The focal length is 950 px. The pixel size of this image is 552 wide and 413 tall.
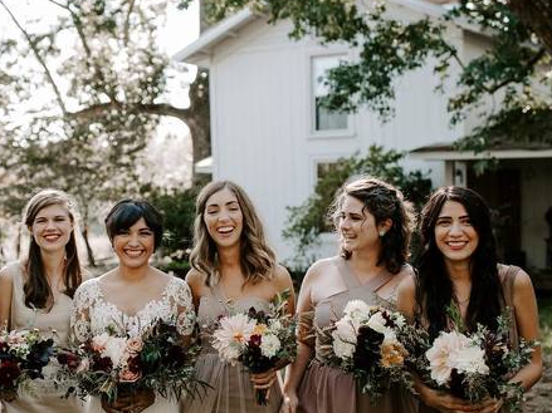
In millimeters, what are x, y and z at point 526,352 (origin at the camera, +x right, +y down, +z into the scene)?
(1154, 679, 4643)

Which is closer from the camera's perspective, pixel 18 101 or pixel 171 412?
pixel 171 412

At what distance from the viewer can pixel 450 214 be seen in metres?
4.92

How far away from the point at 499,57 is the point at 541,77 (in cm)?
527

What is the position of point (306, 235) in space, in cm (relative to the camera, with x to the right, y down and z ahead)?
(67, 66, 2204)

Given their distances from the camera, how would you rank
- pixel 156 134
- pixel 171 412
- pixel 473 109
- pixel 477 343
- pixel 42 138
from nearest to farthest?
pixel 477 343, pixel 171 412, pixel 473 109, pixel 42 138, pixel 156 134

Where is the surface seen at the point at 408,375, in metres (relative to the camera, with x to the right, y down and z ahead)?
(0.62, 0.81, 4.66)

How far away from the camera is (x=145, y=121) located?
101ft

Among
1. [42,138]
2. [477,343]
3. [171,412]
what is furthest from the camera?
[42,138]

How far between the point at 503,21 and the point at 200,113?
16980 millimetres

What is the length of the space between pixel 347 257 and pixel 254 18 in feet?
64.1

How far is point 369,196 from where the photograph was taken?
5.28 meters

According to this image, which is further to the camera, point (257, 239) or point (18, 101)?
point (18, 101)

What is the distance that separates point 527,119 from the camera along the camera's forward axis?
59.3ft

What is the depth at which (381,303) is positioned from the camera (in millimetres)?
5140

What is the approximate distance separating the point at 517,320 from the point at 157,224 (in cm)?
198

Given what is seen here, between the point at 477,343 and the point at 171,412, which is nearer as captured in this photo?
the point at 477,343

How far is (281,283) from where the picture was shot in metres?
5.51

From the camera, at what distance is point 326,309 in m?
5.23

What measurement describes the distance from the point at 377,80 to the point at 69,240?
37.4 ft

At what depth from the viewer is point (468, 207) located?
16.2 ft

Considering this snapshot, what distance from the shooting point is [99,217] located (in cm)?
3188

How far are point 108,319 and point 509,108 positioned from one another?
1430 cm
